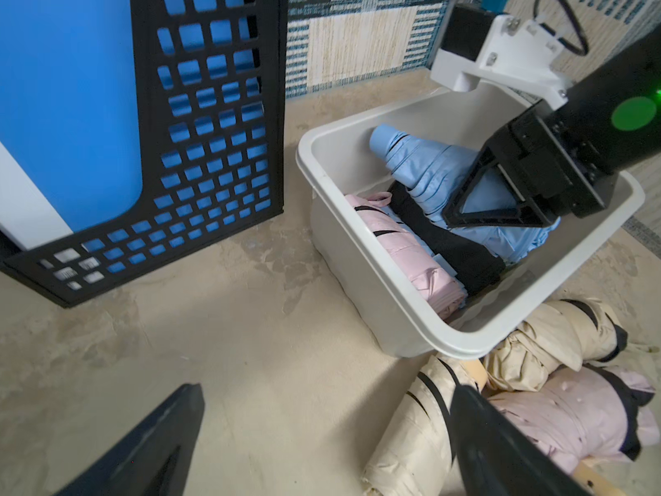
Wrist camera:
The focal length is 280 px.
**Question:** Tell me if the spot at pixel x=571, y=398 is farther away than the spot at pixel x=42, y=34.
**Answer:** Yes

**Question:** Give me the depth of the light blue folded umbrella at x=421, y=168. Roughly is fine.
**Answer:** Approximately 10 inches.

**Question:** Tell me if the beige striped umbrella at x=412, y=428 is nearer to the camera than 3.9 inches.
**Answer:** No

